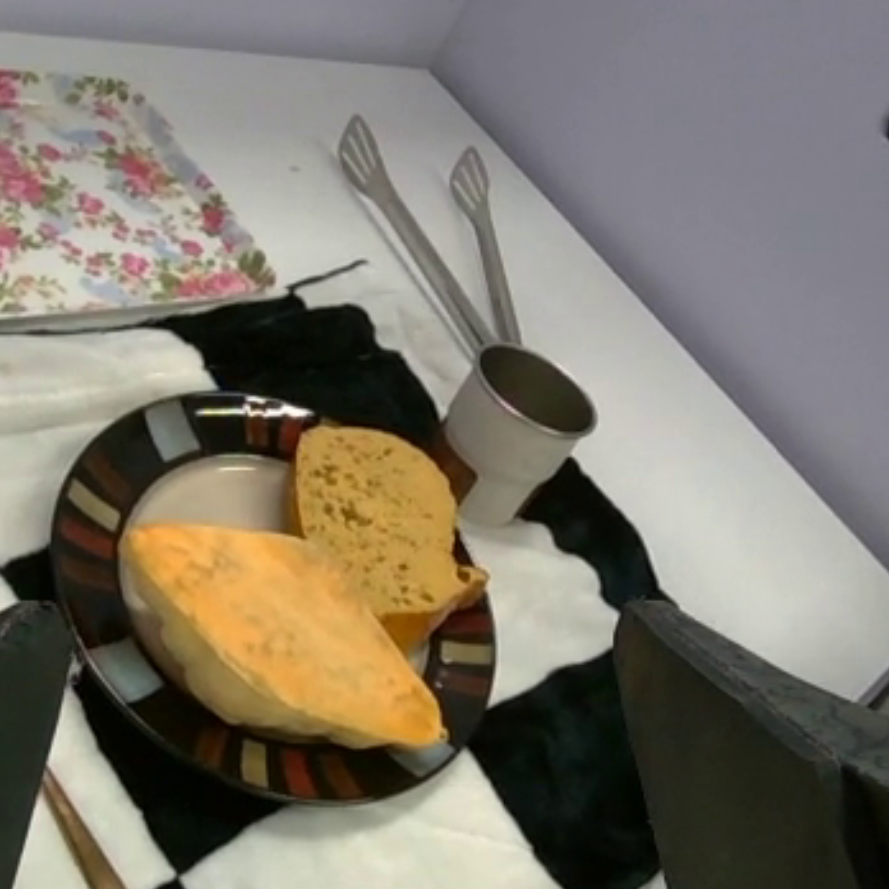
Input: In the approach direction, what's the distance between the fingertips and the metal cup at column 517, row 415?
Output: 0.289 m
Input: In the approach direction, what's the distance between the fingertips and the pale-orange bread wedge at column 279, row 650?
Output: 0.130 m
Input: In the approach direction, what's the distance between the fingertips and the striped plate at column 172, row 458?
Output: 0.245 m
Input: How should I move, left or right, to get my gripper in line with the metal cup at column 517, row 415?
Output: right
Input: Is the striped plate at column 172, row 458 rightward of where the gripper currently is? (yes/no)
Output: no
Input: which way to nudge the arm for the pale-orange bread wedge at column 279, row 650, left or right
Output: left
